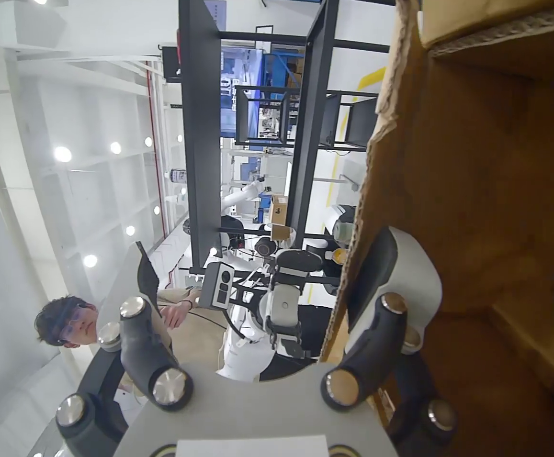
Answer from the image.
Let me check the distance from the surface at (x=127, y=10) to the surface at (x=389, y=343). Around 392.1 cm
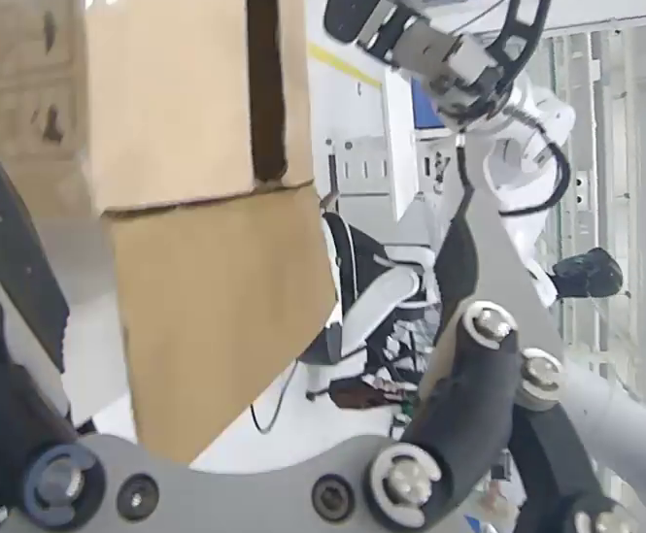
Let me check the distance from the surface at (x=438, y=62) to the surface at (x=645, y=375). Around 778.3 cm
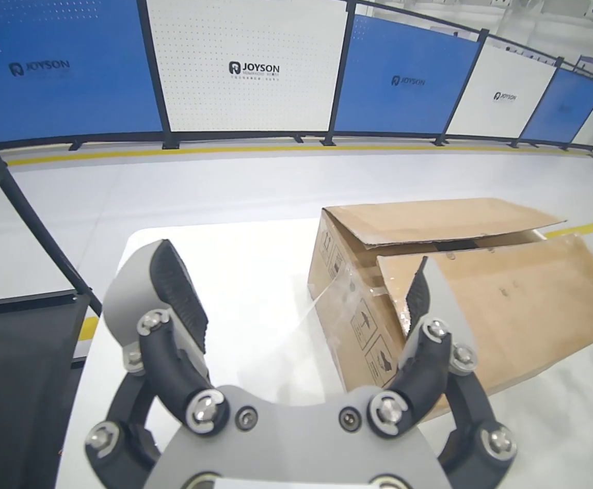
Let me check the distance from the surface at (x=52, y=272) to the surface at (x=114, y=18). Around 166.2 cm
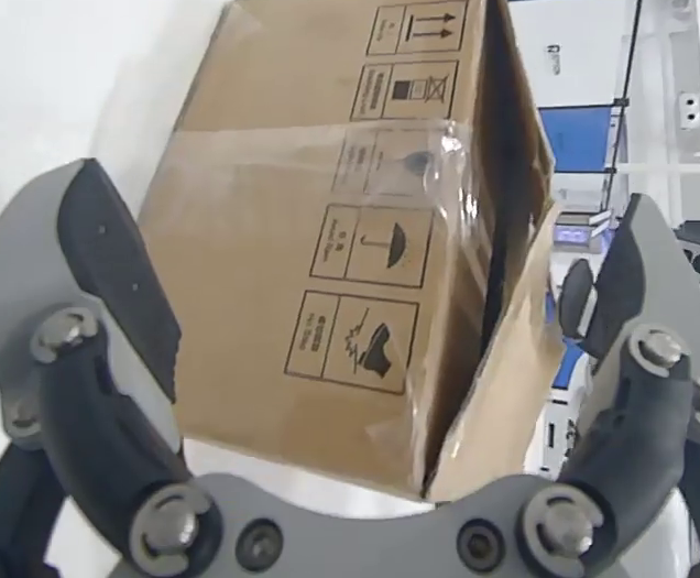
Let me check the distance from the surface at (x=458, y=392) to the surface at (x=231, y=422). Around 8.8 cm
